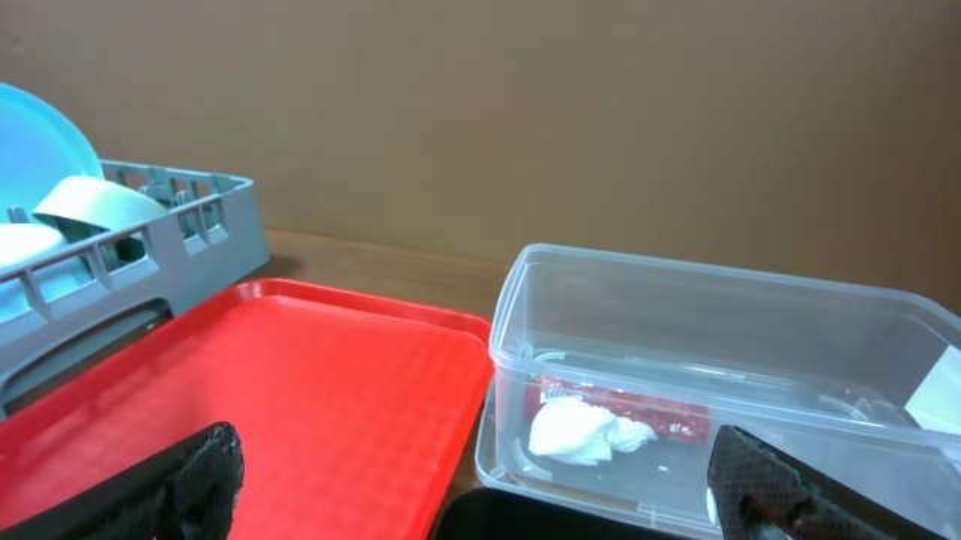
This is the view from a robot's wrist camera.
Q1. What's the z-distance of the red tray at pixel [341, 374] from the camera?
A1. 41 cm

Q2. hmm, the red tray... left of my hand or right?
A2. left

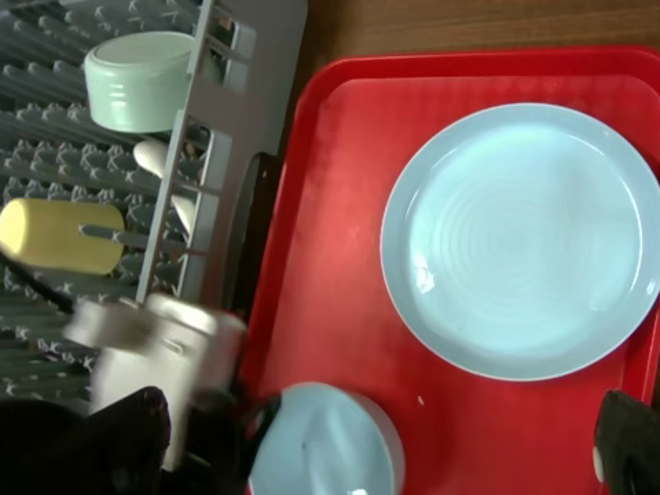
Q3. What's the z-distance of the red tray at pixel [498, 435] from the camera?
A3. 30 cm

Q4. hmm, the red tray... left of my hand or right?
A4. right

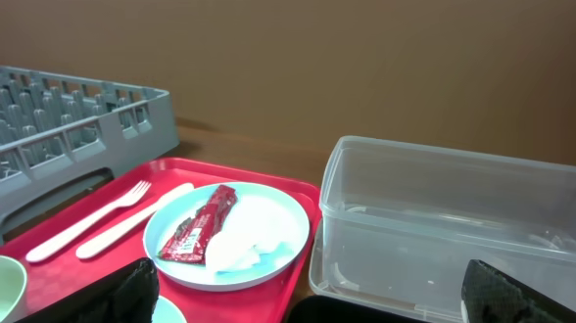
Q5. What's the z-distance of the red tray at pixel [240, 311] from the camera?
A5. 29 cm

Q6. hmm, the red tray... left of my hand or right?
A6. left

